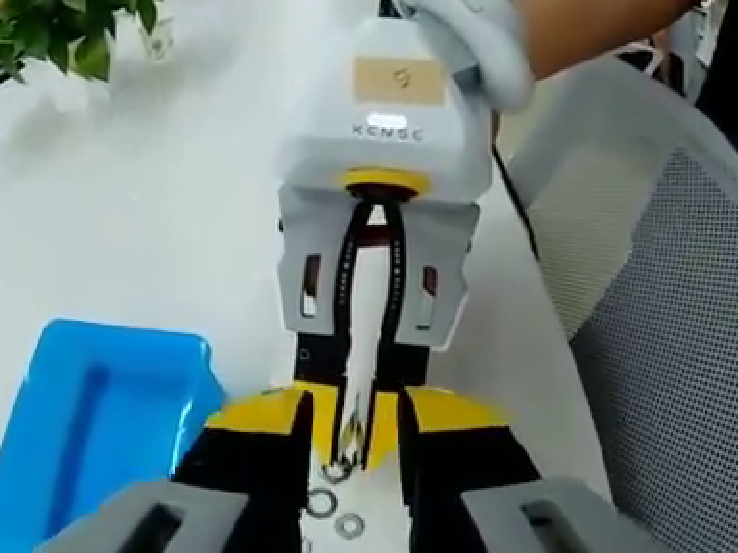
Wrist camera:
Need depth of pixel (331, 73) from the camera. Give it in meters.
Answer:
~0.102 meters.
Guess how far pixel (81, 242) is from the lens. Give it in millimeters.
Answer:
~322 millimeters.
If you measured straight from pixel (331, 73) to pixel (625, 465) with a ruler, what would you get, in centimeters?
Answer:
~29.1 centimeters.
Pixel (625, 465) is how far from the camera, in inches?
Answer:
~8.5 inches.
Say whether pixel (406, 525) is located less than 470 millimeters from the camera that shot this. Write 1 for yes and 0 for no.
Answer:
1
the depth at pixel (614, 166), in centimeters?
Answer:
~29.7 centimeters.
